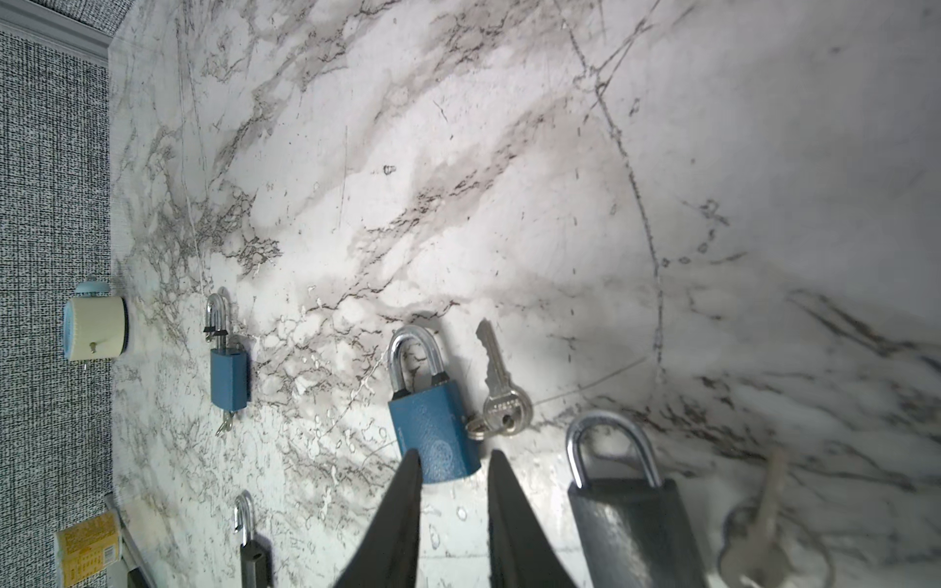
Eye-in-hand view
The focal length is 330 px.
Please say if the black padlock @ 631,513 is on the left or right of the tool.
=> right
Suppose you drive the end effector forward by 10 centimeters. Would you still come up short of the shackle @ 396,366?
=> no
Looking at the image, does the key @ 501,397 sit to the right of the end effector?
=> yes
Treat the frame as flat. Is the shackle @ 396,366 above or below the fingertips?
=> above
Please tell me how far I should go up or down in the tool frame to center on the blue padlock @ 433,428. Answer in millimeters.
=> 22 millimeters down
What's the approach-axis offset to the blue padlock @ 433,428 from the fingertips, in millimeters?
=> around 33 millimeters
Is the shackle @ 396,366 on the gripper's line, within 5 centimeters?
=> yes
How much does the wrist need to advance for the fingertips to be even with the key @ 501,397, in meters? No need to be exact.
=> around 0.04 meters
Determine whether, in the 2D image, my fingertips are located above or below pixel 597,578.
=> above
